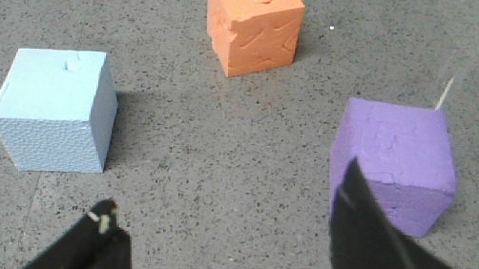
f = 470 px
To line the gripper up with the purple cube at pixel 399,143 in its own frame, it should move 10.2 cm right and 4.9 cm down.
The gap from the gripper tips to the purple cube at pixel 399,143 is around 19.1 cm.
